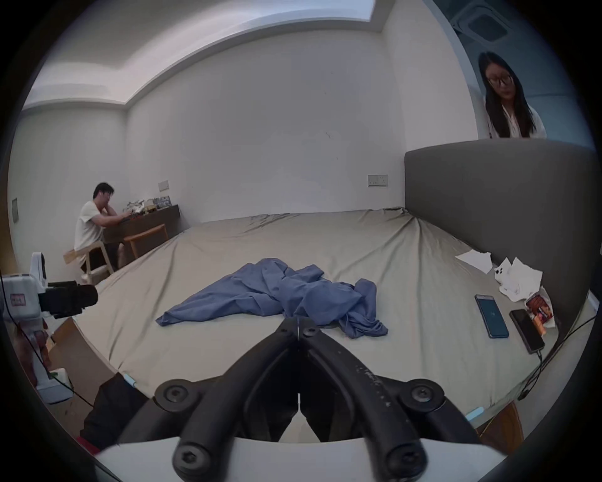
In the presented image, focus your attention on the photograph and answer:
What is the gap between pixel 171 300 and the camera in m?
0.480

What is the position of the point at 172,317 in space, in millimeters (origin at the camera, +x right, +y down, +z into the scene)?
(-369, 219, 395)

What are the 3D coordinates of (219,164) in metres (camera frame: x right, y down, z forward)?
(-0.759, -0.706, 1.434)

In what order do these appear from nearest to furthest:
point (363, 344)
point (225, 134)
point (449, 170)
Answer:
point (363, 344), point (449, 170), point (225, 134)

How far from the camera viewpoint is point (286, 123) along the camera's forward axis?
126.3 cm

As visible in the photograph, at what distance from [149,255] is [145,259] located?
83mm

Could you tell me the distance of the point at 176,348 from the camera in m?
0.303

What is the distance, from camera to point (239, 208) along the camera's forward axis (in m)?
1.568

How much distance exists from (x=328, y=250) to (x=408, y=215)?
0.849 m

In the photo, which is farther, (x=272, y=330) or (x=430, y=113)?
(x=430, y=113)

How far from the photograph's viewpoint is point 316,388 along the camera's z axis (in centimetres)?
7.0

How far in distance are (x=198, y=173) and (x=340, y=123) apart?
1.379m

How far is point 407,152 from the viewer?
1.177m

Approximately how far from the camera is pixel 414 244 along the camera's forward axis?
71.1cm

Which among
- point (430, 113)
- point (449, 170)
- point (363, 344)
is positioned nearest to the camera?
point (363, 344)

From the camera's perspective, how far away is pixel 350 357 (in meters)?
0.065

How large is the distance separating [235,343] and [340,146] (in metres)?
1.462

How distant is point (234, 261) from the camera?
2.424 feet

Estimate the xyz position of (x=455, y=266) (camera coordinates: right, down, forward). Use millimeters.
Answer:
(572, 92, 496)

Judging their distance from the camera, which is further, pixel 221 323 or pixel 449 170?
pixel 449 170

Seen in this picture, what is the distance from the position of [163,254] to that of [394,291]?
3.994 ft

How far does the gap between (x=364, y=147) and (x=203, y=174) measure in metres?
1.487

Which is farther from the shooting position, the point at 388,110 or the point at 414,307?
the point at 388,110
